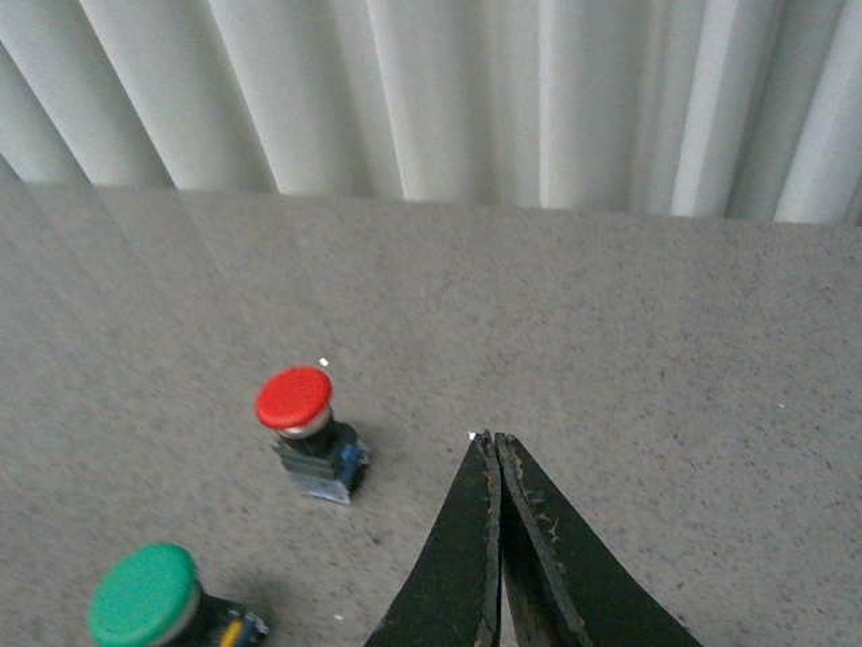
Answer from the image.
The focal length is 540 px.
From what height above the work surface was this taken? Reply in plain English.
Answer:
The camera is at 26.2 cm.
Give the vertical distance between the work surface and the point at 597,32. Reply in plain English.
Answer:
It's 14.4 cm up.
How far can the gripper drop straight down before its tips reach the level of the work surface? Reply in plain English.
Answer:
I'd estimate 17.8 cm.
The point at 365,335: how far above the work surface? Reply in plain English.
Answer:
Its height is 0.0 cm.
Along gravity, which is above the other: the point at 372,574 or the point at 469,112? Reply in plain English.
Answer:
It's the point at 469,112.
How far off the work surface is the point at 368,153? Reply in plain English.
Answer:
It's 2.9 cm up.
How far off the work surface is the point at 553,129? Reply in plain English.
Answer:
It's 7.3 cm up.
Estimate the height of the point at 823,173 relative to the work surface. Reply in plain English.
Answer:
It's 3.8 cm up.
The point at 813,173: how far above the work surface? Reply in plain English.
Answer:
Its height is 3.7 cm.
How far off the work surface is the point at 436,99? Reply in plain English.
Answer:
Its height is 9.6 cm.
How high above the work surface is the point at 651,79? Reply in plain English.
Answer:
It's 9.8 cm up.
